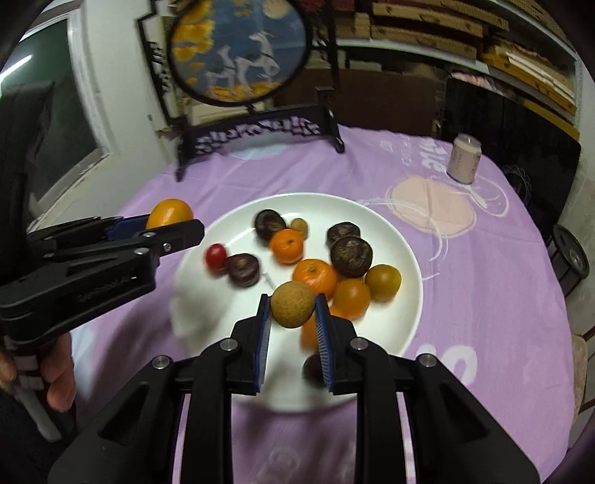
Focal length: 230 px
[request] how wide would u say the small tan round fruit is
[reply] 23 mm
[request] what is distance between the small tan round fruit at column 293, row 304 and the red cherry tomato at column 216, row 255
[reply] 159 mm
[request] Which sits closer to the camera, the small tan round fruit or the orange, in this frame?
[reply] the small tan round fruit
